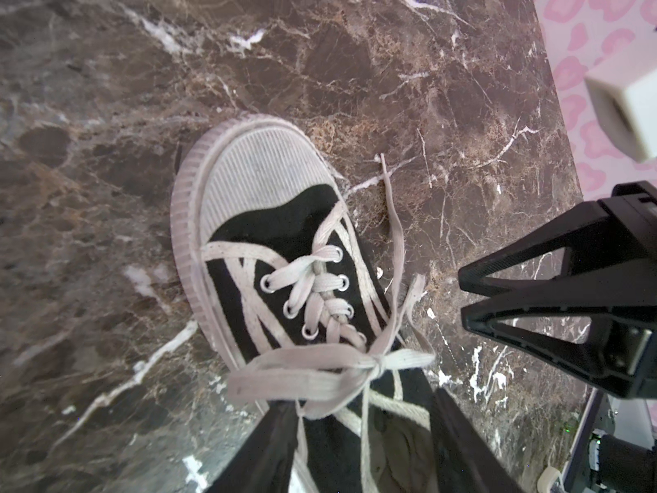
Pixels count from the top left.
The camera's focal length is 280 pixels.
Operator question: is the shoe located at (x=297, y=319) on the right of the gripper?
No

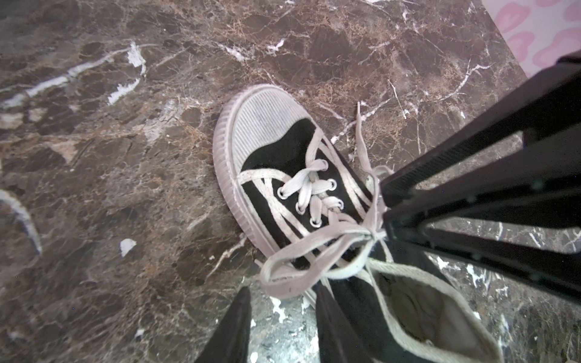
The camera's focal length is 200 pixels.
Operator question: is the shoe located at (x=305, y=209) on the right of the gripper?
Yes

